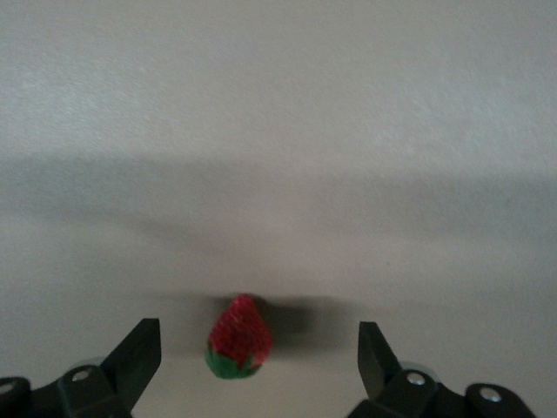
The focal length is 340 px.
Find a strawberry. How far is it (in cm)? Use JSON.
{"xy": [240, 341], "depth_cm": 15.7}
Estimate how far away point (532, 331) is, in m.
0.176
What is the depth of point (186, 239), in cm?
17.2
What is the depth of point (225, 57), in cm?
15.7
